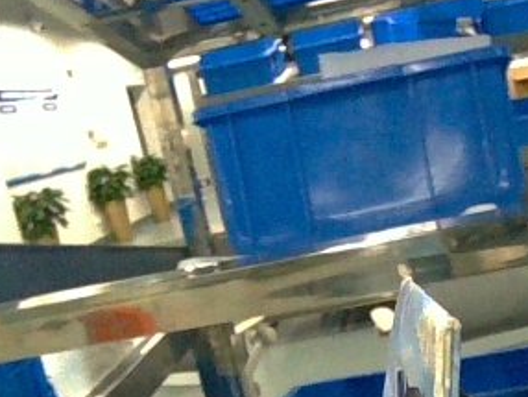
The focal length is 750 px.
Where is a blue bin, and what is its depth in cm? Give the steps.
Location: (333, 157)
Edges: (218, 185), (512, 120)
Size in the image = √((512 − 218)² + (185 − 120)²) = 301 px
Physical size ≈ 32.4 cm
Depth = focal length × physical size / size in the image = 750 × 32.4 / 301 = 80.7 cm
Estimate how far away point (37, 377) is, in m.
0.910
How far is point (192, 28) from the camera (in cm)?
122.6
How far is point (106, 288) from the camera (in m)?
0.552
